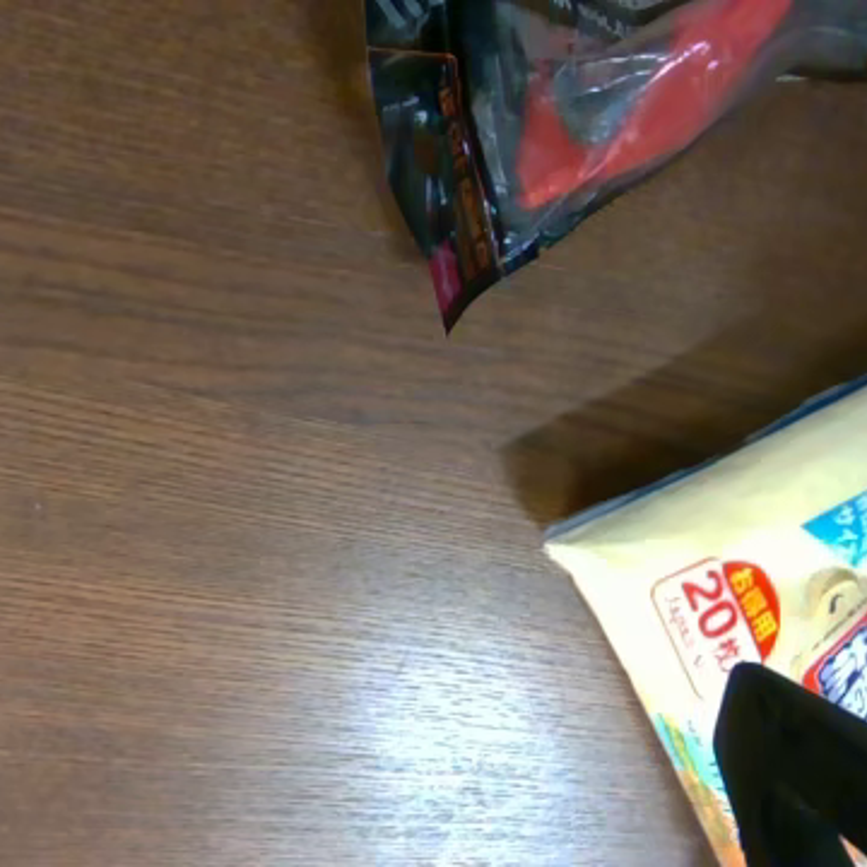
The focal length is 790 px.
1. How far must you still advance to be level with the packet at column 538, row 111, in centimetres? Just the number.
11.0
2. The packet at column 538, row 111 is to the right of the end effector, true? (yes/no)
yes
